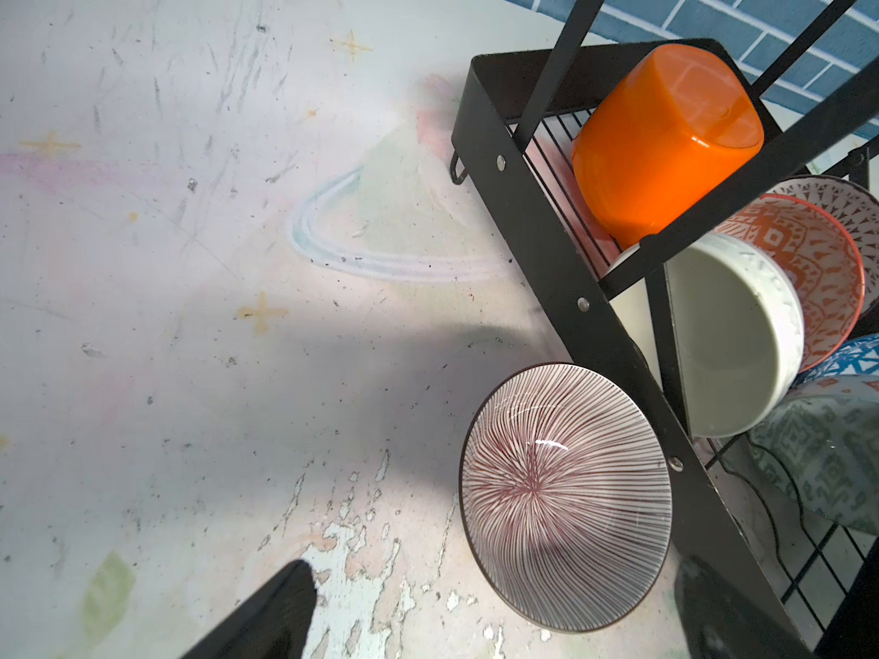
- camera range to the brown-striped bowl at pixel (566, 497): 223 mm
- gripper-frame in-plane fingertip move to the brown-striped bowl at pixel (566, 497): right: 48 mm; down: 81 mm
